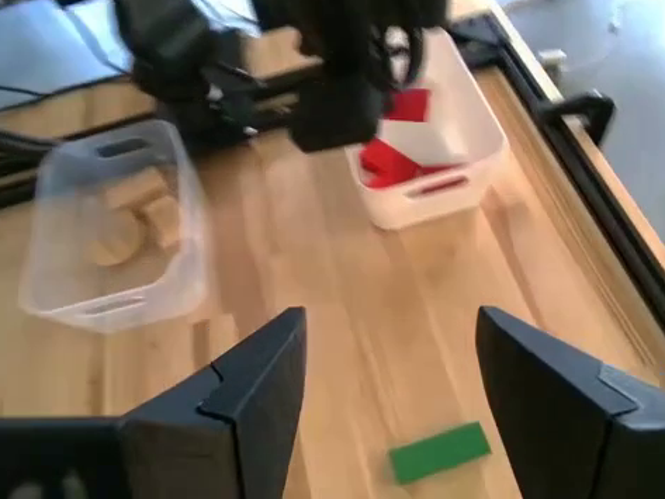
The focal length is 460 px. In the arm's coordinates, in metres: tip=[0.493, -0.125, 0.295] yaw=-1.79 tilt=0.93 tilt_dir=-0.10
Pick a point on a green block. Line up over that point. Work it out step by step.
Green block: at (442, 450)
Going straight down, the gripper lands at: (423, 465)
Error right in the picture ≈ 0.016 m
Error up in the picture ≈ 0.011 m
Picture right, in the arm's axes = (cos(yaw), sin(yaw)) = (cos(-1.79), sin(-1.79)) = (-0.217, -0.976)
Picture up, in the arm's axes = (-sin(yaw), cos(yaw)) = (0.976, -0.217)
Move = error right × picture right + error up × picture up = 0.016 × (-0.217, -0.976) + 0.011 × (0.976, -0.217) = (0.007, -0.018) m
Target = tip + move = (0.493, -0.125) + (0.007, -0.018) = (0.500, -0.143) m
Length of the move = √(0.007² + (-0.018)²) = 0.019 m
Lined up before the move (within 0.02 m)? 0.019 < 0.02, so yes
